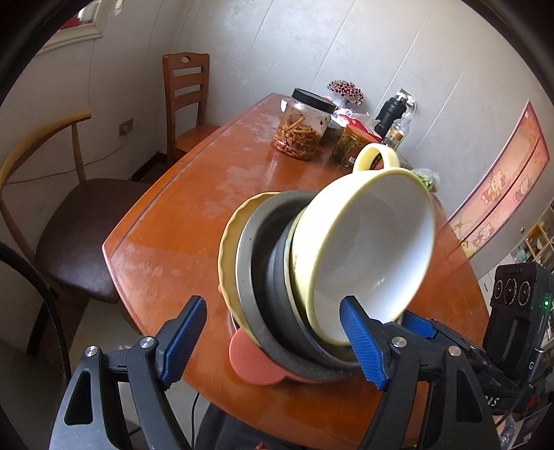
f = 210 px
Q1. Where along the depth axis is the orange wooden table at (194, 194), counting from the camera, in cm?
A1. Approx. 25.7 centimetres.

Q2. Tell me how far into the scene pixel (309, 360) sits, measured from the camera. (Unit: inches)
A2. Approx. 4.4 inches.

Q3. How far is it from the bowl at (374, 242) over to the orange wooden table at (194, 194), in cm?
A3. Approx. 21.9 centimetres.

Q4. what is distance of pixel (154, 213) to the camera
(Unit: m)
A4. Approx. 0.216 metres.

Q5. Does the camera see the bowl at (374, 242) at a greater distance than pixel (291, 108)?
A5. No.

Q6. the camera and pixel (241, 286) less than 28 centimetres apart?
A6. Yes.

